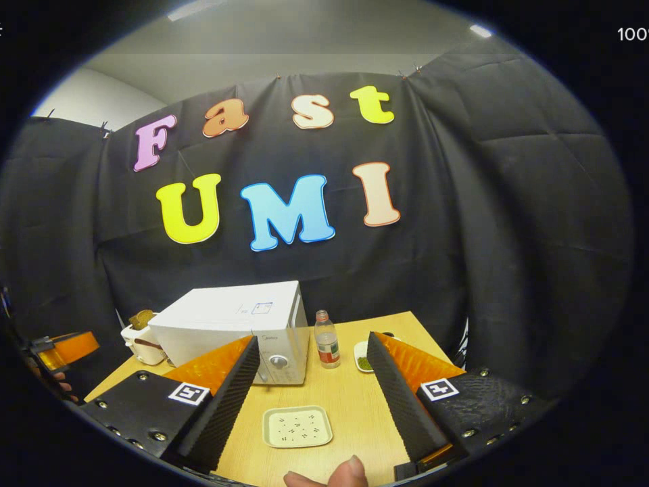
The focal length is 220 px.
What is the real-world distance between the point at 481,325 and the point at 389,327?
43.8cm

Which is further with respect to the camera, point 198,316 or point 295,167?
point 295,167

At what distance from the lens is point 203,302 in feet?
1.81

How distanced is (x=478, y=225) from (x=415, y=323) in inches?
20.09

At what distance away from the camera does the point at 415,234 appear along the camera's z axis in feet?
2.85

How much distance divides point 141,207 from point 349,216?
0.98m

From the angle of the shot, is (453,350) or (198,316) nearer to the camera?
(198,316)

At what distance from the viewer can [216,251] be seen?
0.82m

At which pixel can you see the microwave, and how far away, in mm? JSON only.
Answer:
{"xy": [228, 318], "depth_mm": 454}

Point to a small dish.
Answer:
(363, 358)

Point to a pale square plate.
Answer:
(297, 426)

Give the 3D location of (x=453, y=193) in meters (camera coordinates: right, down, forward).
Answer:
(0.580, -0.252, 0.825)

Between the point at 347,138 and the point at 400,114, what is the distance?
0.35 m

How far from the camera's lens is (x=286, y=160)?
818 mm

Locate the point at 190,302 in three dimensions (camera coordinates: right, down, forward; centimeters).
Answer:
(-41.1, 20.5, 56.0)

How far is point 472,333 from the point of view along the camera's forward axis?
2.360 ft

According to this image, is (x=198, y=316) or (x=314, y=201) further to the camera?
(x=314, y=201)

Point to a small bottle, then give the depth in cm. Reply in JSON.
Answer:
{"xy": [326, 346], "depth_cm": 51.2}

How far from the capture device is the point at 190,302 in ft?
1.82

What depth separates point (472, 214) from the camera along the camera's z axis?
746mm

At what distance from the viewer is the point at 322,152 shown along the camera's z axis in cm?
82.9
